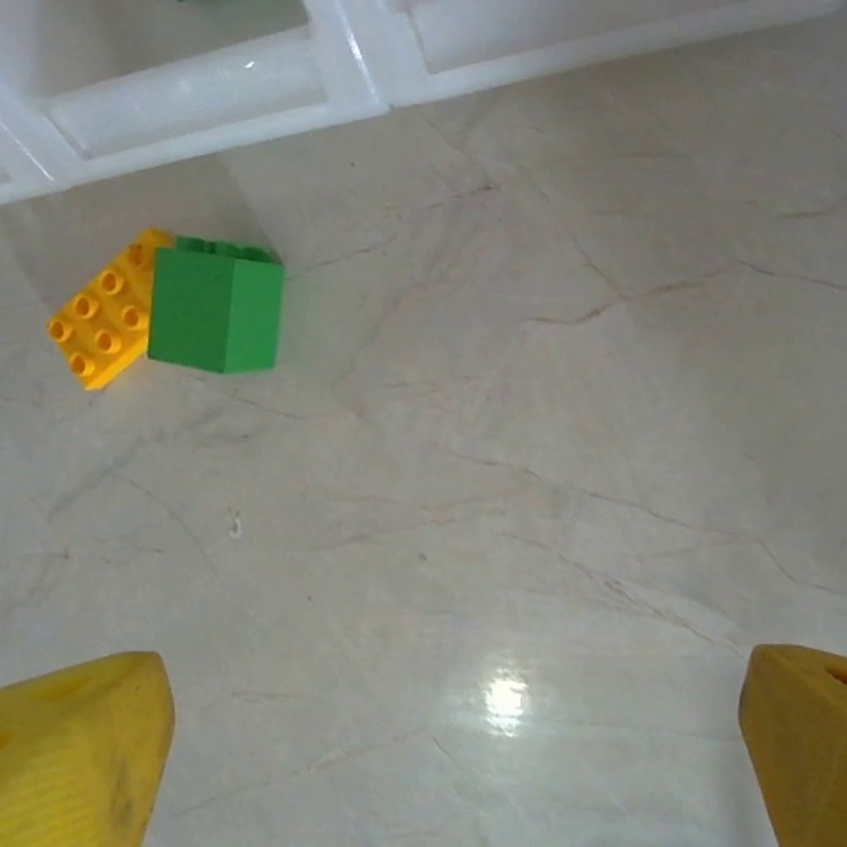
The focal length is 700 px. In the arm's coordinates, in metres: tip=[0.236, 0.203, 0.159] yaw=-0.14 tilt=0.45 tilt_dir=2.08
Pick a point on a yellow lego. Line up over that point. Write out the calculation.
Yellow lego: at (101, 330)
Going straight down, the gripper lands at: (575, 485)
Offset right in the image ~ -0.177 m
Offset up in the image ~ 0.055 m
Image right, in the arm's axes = (cos(yaw), sin(yaw)) = (cos(-0.14), sin(-0.14)) = (0.990, -0.140)
Image up, in the arm's axes = (-sin(yaw), cos(yaw)) = (0.140, 0.990)
Move = offset right * image right + offset up * image up = -0.177 * (0.990, -0.140) + 0.055 * (0.140, 0.990) = (-0.168, 0.079) m
Goal = tip + move = (0.236, 0.203) + (-0.168, 0.079) = (0.068, 0.282) m
Distance to move = sqrt((-0.168)**2 + 0.079**2) = 0.186 m
Lined up already (within 0.02 m)? 0.186 >= 0.02, so no
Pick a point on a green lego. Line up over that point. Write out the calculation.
Green lego: at (217, 290)
Going straight down, the gripper lands at: (575, 485)
Offset right in the image ~ -0.112 m
Offset up in the image ~ 0.066 m
Image right, in the arm's axes = (cos(yaw), sin(yaw)) = (cos(-0.14), sin(-0.14)) = (0.990, -0.140)
Image up, in the arm's axes = (-sin(yaw), cos(yaw)) = (0.140, 0.990)
Move = offset right * image right + offset up * image up = -0.112 * (0.990, -0.140) + 0.066 * (0.140, 0.990) = (-0.102, 0.081) m
Goal = tip + move = (0.236, 0.203) + (-0.102, 0.081) = (0.134, 0.284) m
Distance to move = sqrt((-0.102)**2 + 0.081**2) = 0.130 m
Lined up already (within 0.02 m)? 0.130 >= 0.02, so no
